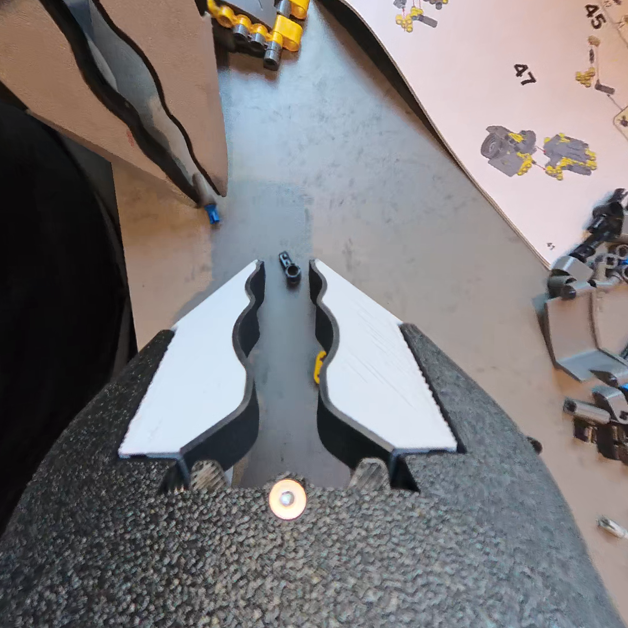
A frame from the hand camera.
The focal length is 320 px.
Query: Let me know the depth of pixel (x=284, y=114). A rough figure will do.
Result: 15 centimeters
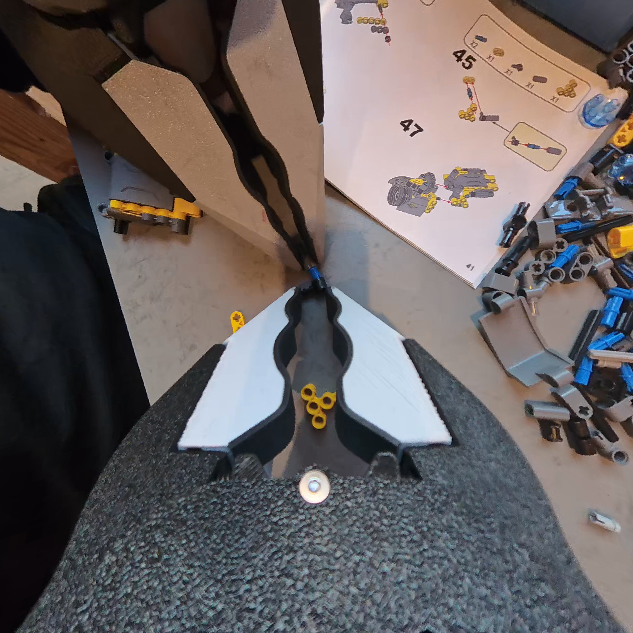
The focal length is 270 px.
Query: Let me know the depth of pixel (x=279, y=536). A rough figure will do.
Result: 5 centimeters
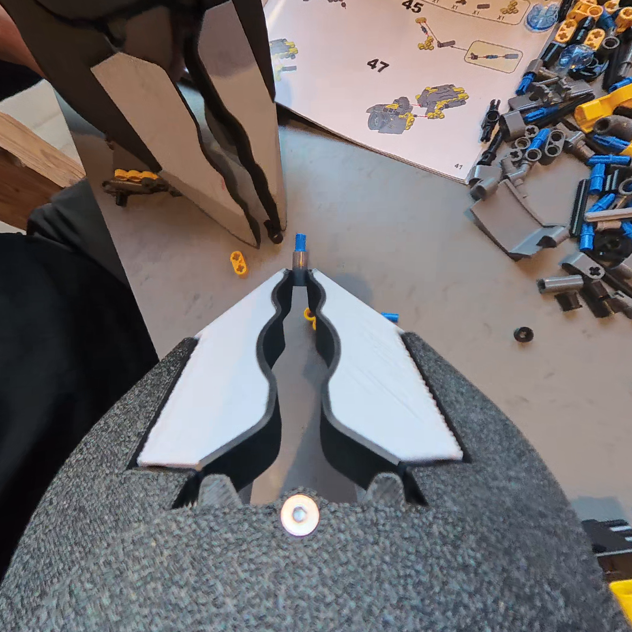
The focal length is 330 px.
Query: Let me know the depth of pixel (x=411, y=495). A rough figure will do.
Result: 6 centimeters
